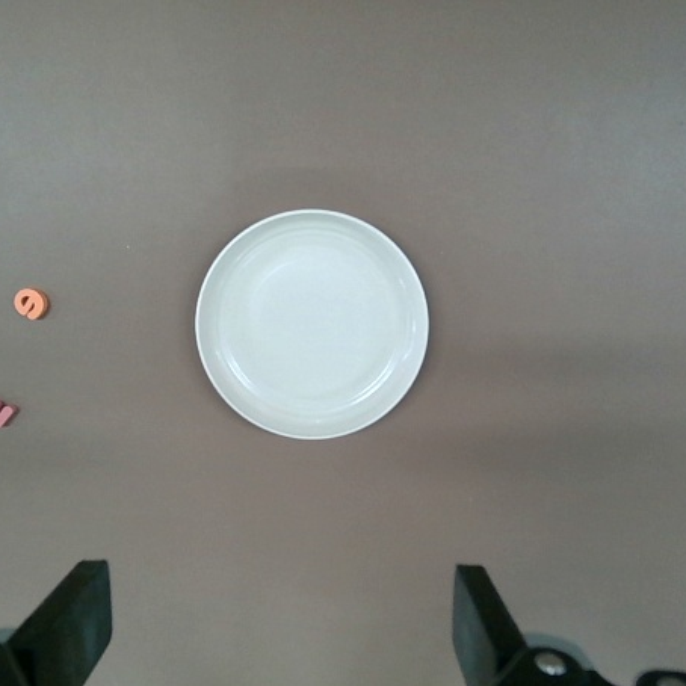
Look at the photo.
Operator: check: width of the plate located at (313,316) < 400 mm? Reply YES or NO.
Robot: YES
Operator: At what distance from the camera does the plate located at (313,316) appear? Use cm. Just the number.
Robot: 51.6
